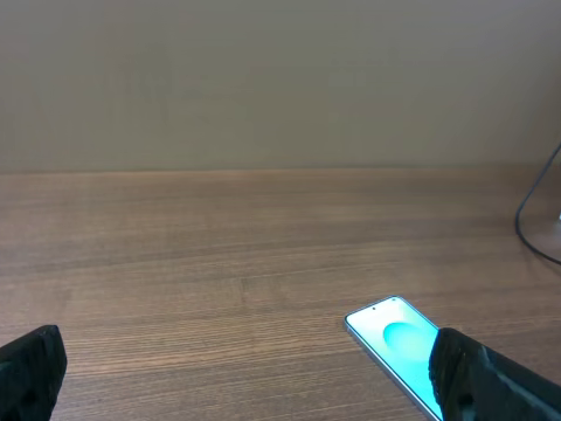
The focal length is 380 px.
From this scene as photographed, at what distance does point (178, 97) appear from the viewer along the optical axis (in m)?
0.554

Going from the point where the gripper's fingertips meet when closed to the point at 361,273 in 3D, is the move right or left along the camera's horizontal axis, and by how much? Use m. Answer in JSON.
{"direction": "right", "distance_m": 0.094}

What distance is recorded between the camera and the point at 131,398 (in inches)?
10.13

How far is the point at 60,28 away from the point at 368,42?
436mm

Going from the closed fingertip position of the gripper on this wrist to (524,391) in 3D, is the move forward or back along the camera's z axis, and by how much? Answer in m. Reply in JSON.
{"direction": "back", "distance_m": 0.027}

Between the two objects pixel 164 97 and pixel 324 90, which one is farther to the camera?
pixel 324 90

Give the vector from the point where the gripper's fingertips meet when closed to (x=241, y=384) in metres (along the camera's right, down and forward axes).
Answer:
(-0.022, 0.095, 0.184)

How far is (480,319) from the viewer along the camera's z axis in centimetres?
36.8

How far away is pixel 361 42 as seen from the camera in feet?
1.917

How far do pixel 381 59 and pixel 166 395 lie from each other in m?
0.557

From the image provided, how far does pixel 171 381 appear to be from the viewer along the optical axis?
0.896 feet

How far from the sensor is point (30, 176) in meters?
0.535

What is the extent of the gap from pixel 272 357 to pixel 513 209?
473 mm

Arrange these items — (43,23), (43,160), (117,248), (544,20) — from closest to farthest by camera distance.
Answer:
(117,248), (43,23), (43,160), (544,20)

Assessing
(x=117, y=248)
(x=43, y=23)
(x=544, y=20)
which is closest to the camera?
(x=117, y=248)

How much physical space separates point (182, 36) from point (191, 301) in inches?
14.50

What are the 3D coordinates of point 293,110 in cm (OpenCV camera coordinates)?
(2.0, -15.9, 61.0)

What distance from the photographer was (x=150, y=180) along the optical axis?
0.562 meters

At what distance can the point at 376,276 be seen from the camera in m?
0.412

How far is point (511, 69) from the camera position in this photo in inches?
26.54

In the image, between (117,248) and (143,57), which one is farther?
(143,57)

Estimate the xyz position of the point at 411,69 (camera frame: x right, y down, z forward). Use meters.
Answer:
(0.211, -0.228, 0.628)

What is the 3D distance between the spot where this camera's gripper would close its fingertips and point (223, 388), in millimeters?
206

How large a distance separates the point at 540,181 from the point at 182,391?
71.3 cm

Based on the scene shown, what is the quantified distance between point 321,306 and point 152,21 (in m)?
0.426

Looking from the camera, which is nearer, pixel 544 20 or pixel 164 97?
pixel 164 97

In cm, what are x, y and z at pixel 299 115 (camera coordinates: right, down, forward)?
(3.0, -15.4, 61.7)
